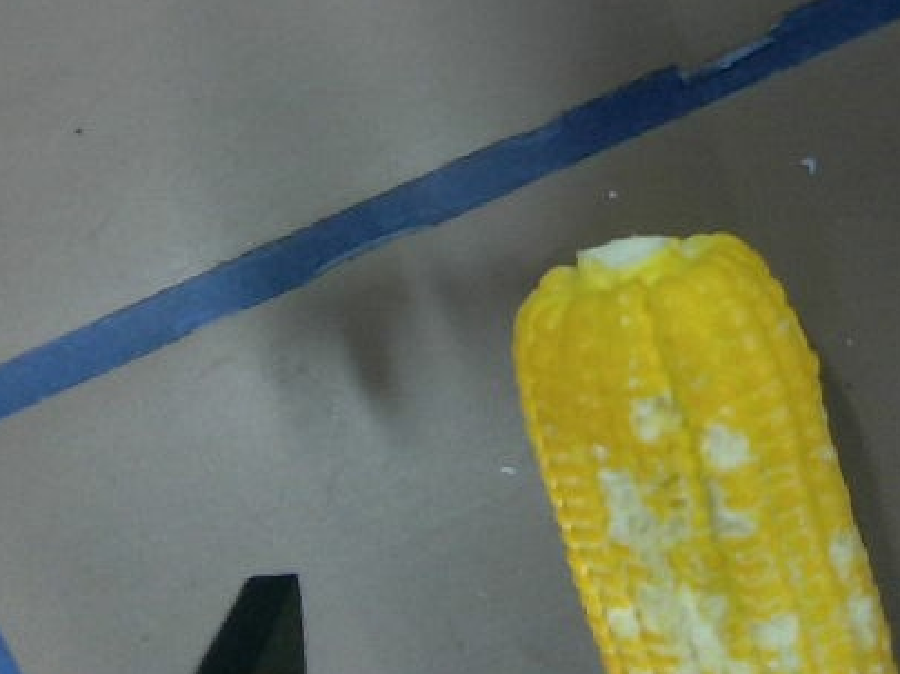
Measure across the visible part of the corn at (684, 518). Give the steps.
Actual span ≈ 4.8 cm
Edge pixels: (567, 549), (842, 477)
Span in pixels = √((842 - 567)² + (549 - 477)²) = 284 px
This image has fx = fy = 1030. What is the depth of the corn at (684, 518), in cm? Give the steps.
Distance from the camera = focal length · actual span / span in pixels = 1030 · 4.8 / 284 = 17.4 cm
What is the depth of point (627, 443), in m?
0.160
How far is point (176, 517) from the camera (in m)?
0.208
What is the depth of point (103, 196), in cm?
19.9
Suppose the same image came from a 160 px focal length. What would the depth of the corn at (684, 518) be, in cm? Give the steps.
Distance from the camera = focal length · actual span / span in pixels = 160 · 4.8 / 284 = 2.7 cm
